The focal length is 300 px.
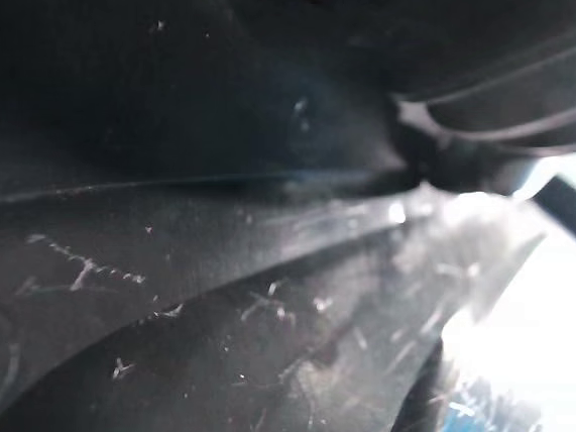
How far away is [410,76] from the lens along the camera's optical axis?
0.066 metres

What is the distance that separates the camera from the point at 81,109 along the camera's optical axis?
57mm

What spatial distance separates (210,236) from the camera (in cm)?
7.1

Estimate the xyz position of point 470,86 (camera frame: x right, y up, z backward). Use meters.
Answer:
(0.039, 0.028, -0.063)

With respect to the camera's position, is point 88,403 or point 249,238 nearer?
point 88,403

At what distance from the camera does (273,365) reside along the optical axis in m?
0.071

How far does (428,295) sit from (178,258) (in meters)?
0.079

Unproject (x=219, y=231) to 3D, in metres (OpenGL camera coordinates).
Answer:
(-0.016, -0.004, -0.072)

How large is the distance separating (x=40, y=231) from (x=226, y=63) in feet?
0.151

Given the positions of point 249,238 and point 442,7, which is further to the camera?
point 249,238

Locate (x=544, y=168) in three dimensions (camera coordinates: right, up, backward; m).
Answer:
(0.070, 0.013, -0.079)

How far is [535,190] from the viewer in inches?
3.47

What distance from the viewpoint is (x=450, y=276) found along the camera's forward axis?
0.348 feet

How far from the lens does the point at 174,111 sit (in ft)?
0.208

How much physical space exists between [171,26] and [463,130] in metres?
0.069

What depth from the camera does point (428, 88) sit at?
6.7cm

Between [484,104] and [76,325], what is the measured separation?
3.69 inches

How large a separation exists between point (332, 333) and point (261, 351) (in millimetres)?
20

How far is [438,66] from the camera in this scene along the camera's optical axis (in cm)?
6.2
